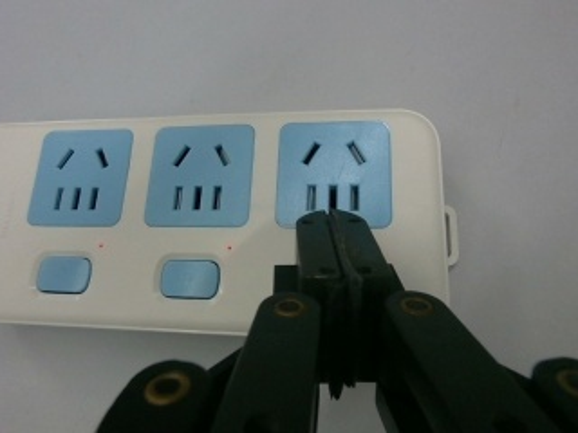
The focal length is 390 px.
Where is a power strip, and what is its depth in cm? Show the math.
Position in the image: (192, 217)
Edges: (185, 118), (193, 331)
Span in pixels = √((193 - 185)² + (331 - 118)²) = 213 px
Actual span ≈ 6.9 cm
Depth = focal length · actual span / span in pixels = 390 · 6.9 / 213 = 12.6 cm
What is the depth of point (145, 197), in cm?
12.5
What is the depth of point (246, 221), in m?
0.119
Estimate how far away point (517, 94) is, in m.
0.151
